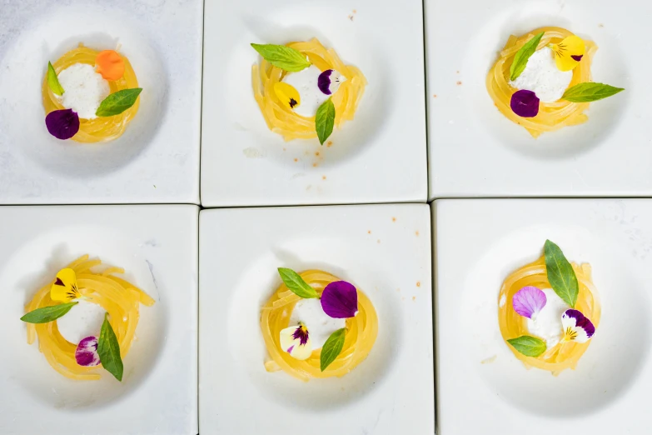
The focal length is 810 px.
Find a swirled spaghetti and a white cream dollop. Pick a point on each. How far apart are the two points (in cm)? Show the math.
Swirled spaghetti: at (95, 293), depth ≈ 45.8 cm
White cream dollop: at (544, 77), depth ≈ 46.4 cm
Offset across the image ≈ 28.5 cm
Depth offset = 46.4 - 45.8 = 0.6 cm
Distance = √(offset across the image² + depth offset²) = √(28.5² + 0.6²) = 28.5 cm
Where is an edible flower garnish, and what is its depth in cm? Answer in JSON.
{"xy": [340, 300], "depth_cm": 44.6}
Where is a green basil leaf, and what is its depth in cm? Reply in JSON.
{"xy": [560, 274], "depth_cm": 44.9}
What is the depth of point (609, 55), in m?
0.471
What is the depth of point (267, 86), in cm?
46.7
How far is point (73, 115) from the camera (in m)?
0.464
